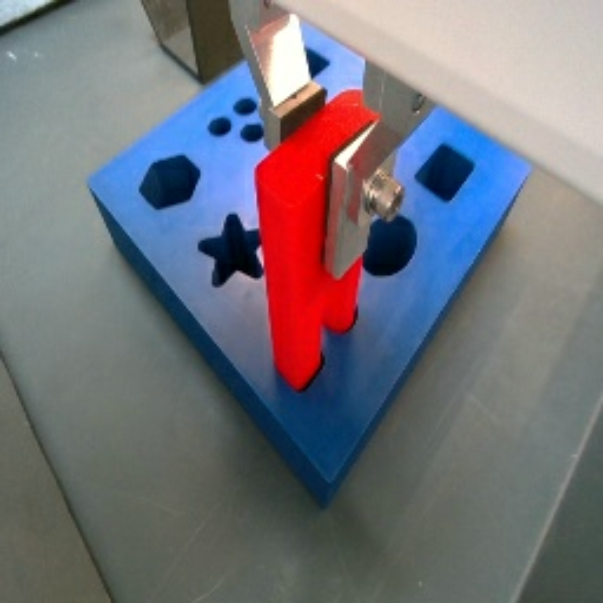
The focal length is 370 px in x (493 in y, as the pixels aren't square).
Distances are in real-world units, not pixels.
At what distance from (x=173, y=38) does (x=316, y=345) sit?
373 millimetres

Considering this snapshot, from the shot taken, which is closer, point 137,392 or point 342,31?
point 342,31

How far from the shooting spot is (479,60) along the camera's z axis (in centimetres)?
6.2

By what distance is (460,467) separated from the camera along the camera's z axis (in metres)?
0.223

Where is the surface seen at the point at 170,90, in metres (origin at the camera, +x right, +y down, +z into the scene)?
(-0.132, -0.170, 0.390)

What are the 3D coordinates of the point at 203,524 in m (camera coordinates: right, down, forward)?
(-0.052, 0.095, 0.211)

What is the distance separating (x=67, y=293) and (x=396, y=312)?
0.794 feet

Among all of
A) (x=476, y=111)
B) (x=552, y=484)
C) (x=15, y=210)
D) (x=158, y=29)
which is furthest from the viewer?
(x=158, y=29)

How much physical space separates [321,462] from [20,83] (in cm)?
44.8

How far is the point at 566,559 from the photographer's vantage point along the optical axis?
0.190 m

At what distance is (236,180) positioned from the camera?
25.9cm

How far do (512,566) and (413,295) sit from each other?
0.124 m

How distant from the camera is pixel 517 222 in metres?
0.309

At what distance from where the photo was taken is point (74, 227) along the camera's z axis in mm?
308

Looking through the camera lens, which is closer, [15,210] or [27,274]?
[27,274]

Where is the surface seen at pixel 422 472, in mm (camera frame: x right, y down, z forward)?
(78, 76, 222)

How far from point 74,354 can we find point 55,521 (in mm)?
89

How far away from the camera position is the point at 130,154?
0.896 ft

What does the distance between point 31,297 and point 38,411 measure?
0.075 meters

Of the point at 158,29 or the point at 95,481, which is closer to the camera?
the point at 95,481

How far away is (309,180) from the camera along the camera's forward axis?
119 millimetres

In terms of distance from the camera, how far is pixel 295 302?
0.480 feet

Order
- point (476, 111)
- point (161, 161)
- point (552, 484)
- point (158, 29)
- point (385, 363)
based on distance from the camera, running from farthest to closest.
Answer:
point (158, 29), point (161, 161), point (552, 484), point (385, 363), point (476, 111)
